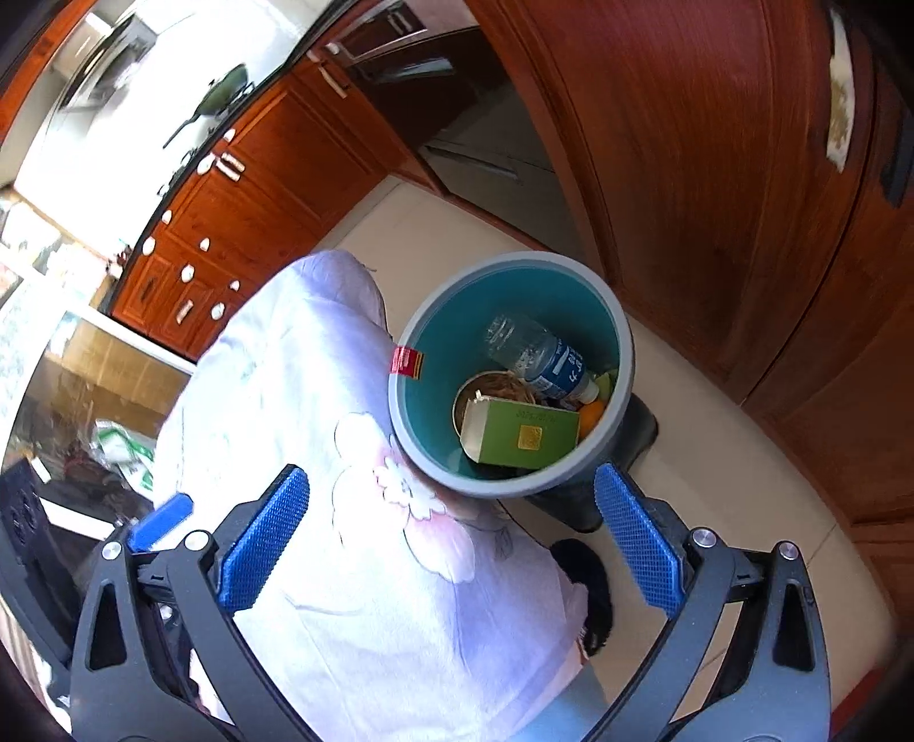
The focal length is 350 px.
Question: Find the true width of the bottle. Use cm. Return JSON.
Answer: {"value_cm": 6.2}

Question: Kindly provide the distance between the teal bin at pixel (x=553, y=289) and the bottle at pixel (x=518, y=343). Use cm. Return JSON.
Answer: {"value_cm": 7.0}

